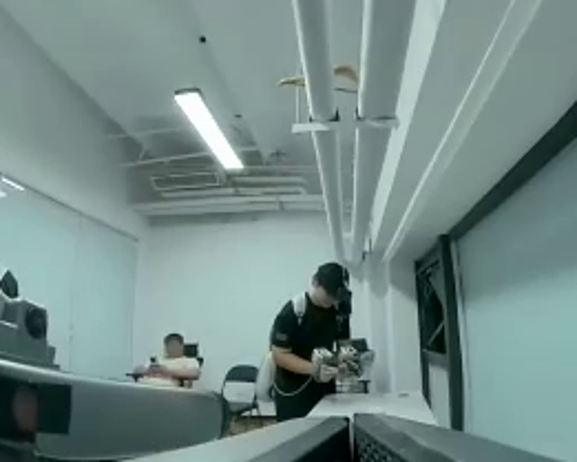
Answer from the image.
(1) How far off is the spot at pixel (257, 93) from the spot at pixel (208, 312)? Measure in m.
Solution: 2.68
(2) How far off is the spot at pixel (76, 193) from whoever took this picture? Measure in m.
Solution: 3.55
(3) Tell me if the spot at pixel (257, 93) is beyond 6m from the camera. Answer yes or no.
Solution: No.
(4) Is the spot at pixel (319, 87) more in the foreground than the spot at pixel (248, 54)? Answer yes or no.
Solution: Yes.
